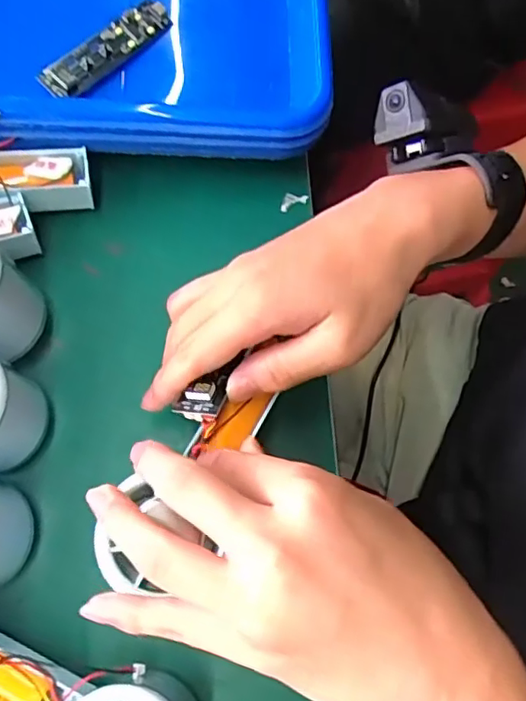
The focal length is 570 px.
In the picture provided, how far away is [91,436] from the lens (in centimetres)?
31.3

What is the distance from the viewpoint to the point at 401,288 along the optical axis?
269 mm

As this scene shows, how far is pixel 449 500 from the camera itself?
41.6 centimetres

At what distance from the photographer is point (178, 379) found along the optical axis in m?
0.276

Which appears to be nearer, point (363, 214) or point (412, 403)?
point (363, 214)

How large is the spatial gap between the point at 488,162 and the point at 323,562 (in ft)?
0.696

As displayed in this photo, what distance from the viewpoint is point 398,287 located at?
268 mm

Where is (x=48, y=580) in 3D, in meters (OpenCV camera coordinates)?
(-0.108, 0.115, 0.289)

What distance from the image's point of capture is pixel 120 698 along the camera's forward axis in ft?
0.747

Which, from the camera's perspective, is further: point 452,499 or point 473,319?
point 473,319

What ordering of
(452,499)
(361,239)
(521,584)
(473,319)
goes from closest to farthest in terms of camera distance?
(361,239) → (521,584) → (452,499) → (473,319)

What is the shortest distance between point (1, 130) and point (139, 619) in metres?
0.265

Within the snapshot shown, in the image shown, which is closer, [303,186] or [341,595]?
[341,595]

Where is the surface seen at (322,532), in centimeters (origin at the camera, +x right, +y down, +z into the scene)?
(2.0, 6.1, 19.3)

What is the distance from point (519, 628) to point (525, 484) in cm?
7.1

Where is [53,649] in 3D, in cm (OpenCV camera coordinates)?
(-10.1, 14.3, 27.6)

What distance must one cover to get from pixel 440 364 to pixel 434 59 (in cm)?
28.7

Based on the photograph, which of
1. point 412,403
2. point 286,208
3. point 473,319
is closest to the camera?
point 286,208

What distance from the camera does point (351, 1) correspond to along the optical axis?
1.662ft

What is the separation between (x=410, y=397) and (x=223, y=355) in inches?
9.79

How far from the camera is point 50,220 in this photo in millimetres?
346

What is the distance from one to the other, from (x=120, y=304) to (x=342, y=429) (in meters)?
0.225

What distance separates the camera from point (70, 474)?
12.07 inches
